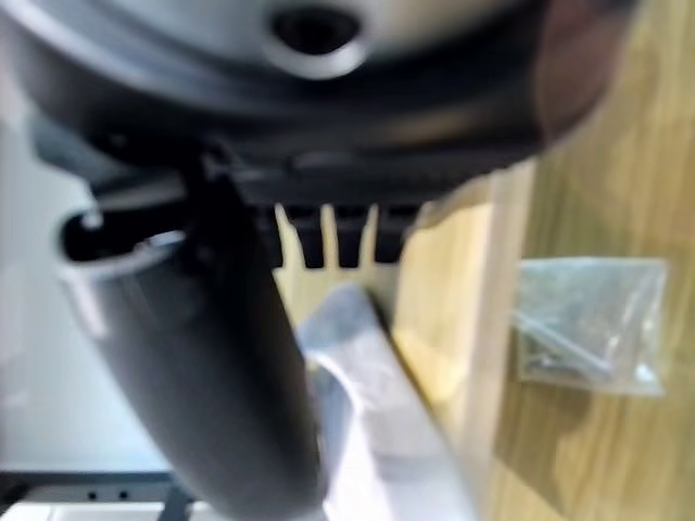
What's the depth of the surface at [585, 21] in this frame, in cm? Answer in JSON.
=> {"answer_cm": 4.3}
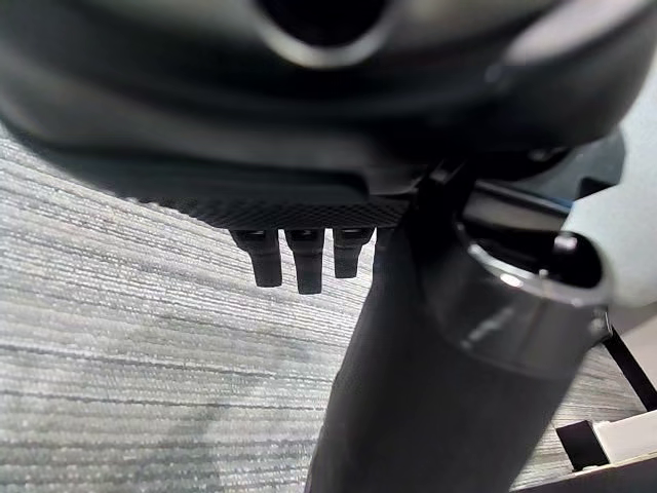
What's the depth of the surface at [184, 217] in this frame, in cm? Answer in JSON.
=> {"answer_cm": 25.1}
